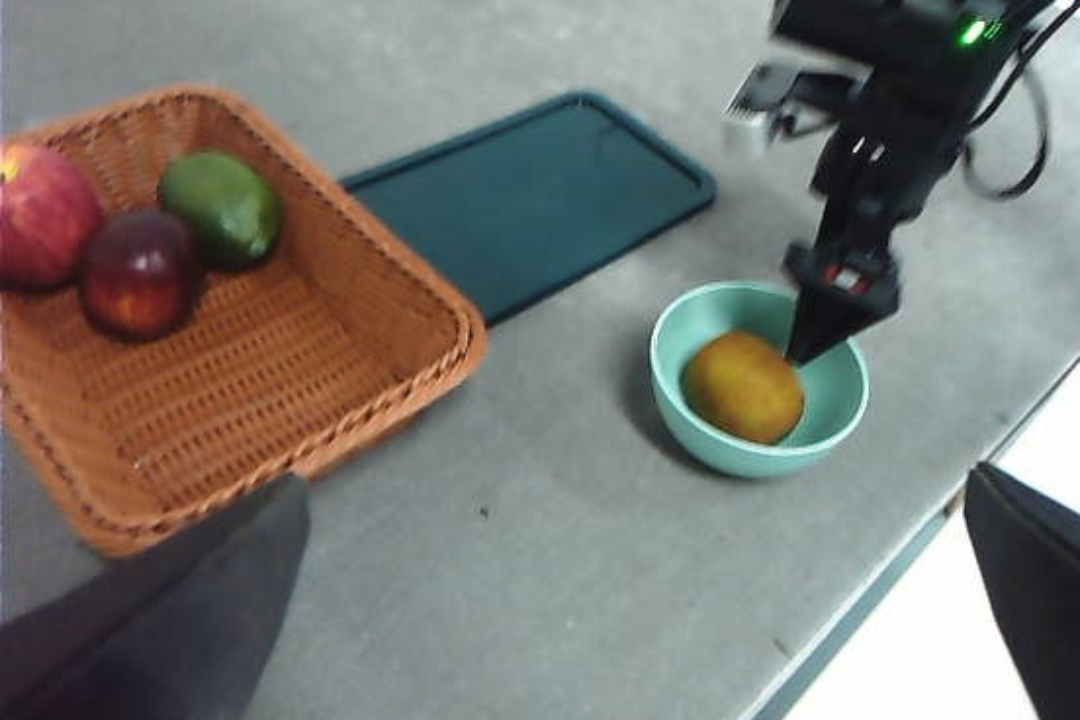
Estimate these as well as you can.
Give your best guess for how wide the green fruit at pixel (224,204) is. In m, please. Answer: 0.049
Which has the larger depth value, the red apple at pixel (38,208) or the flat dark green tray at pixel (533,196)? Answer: flat dark green tray
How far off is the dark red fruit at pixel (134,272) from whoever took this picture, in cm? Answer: 45.0
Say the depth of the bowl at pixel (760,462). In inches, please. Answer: 18.2
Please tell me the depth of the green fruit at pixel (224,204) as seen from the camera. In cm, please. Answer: 49.5
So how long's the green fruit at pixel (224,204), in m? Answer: 0.074
